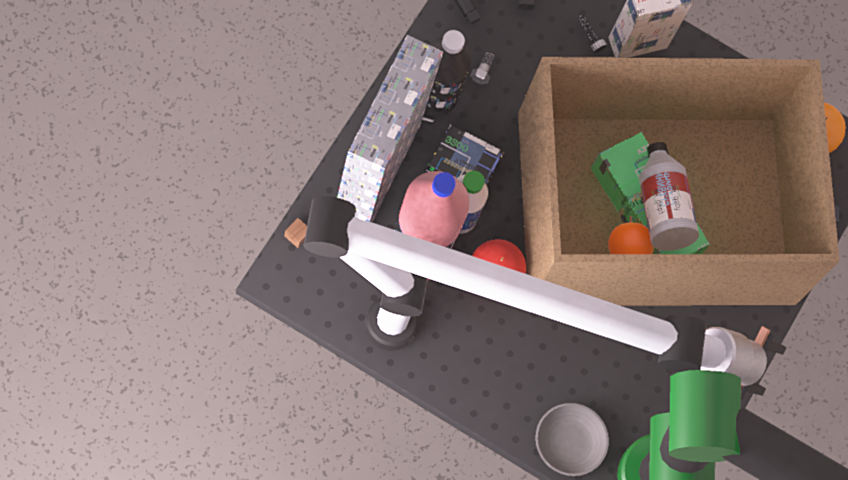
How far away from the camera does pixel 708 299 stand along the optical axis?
3.166 meters

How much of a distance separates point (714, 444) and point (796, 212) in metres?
0.596

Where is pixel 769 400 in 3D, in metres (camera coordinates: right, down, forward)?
(0.622, 0.289, 3.914)

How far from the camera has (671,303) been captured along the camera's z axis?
3.179m

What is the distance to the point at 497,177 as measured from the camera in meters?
3.219

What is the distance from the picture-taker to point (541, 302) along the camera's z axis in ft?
9.178

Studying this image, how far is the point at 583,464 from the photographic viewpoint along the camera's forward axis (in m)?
3.092

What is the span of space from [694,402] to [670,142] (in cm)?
65.8

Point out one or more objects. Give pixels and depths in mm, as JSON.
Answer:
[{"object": "block", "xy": [296, 232], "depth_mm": 3129}, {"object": "box", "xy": [465, 155], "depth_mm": 3193}]

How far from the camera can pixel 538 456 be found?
3.097 metres

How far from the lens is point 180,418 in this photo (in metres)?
3.782

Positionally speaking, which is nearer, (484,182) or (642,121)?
(484,182)

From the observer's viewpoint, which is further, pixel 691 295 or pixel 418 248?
pixel 691 295

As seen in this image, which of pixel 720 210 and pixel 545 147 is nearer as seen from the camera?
pixel 545 147

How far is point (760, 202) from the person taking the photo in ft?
10.666

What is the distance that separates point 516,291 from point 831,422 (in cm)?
131.0

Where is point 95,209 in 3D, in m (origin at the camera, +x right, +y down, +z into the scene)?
(-0.586, -0.054, 3.879)

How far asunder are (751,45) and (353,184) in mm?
1369
